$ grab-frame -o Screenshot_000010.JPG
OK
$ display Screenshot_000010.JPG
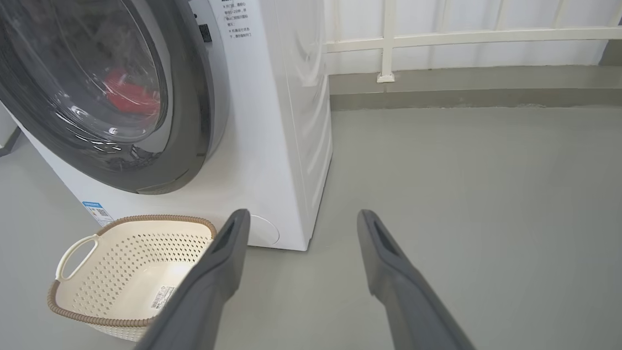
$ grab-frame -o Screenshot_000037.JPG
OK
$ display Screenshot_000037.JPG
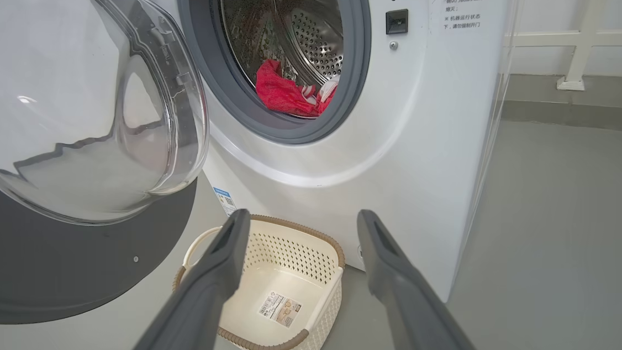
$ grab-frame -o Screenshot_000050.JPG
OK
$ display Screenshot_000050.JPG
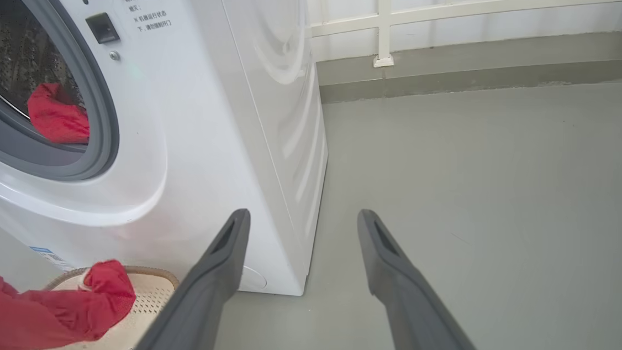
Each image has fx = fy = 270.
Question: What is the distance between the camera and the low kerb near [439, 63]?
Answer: 0.921 m

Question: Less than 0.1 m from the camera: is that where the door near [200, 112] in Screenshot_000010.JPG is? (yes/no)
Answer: No

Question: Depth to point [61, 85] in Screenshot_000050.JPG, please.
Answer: 0.416 m

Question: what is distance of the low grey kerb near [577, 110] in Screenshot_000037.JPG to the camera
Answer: 0.777 m

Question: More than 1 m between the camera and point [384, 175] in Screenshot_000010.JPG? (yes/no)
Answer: No

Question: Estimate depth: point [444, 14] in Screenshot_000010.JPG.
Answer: 0.983 m

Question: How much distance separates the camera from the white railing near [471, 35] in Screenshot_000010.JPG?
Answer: 0.997 m

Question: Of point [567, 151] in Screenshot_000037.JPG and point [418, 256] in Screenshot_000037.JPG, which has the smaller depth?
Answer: Point [418, 256] in Screenshot_000037.JPG

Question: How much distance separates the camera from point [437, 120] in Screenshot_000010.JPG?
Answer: 0.979 m

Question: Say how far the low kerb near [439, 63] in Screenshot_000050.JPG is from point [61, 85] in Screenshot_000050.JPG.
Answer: 1.008 m

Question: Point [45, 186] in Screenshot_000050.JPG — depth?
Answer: 0.383 m

